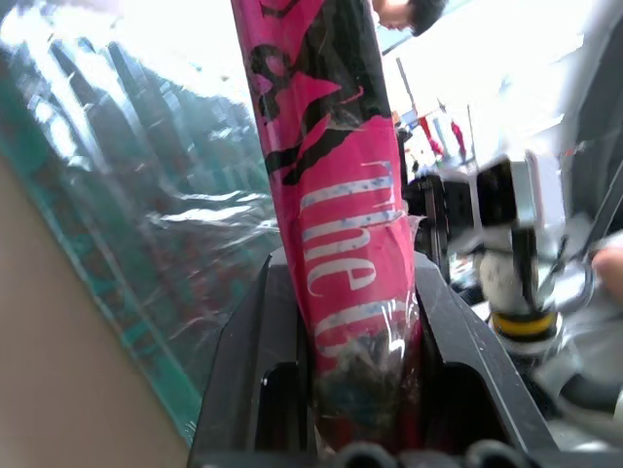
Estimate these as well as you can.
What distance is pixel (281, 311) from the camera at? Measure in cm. 6.5 cm from the camera.
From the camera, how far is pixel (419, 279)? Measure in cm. Roughly 7.3 cm.
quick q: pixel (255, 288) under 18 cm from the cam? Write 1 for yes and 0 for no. 1
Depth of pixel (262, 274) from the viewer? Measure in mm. 75 mm from the camera.
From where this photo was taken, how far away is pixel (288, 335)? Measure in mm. It's about 61 mm away.
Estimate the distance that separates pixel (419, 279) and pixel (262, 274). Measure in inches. Approximately 1.2 in.
